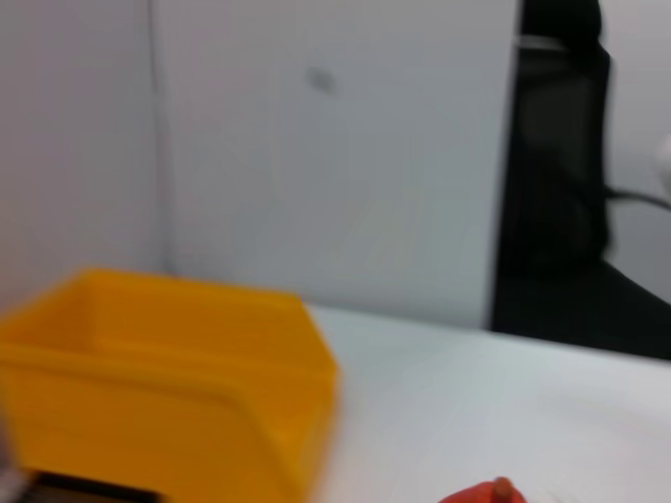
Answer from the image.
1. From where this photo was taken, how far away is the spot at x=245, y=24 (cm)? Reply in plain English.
That's 69.5 centimeters.
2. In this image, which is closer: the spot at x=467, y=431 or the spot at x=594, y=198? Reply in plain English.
That would be the spot at x=467, y=431.
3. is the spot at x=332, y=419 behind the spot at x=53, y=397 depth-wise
Yes
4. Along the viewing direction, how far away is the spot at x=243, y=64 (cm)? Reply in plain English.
About 71.1 centimeters.
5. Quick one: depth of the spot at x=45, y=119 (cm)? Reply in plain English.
Around 54.1 centimeters.
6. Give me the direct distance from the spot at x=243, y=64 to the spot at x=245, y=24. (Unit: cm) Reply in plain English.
My estimate is 4.1 centimeters.
